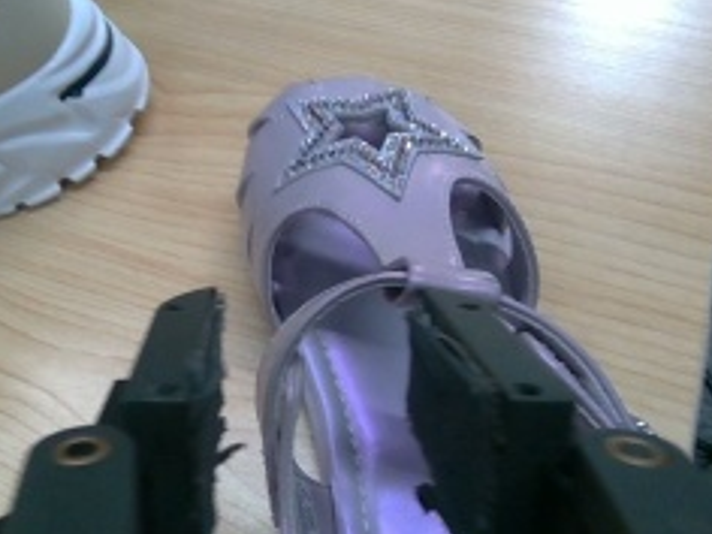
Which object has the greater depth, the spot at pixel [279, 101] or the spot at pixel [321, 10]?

The spot at pixel [321, 10].

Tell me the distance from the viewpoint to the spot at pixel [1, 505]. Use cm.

15.0 centimetres.

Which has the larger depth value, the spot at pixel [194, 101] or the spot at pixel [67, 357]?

The spot at pixel [194, 101].

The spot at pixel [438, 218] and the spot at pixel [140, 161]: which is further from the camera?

The spot at pixel [140, 161].

